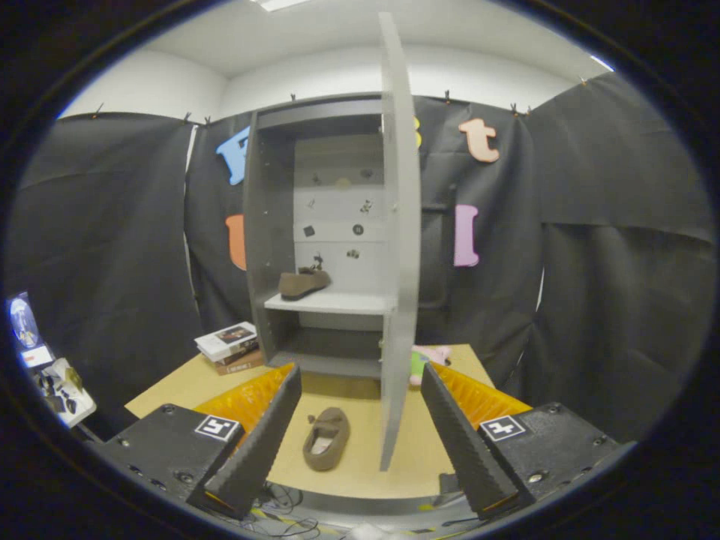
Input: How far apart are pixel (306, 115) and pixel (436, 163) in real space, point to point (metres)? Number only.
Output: 0.674
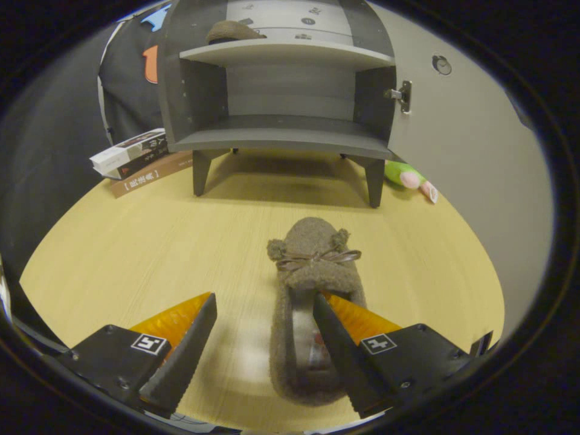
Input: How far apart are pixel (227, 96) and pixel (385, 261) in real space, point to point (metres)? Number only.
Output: 0.542
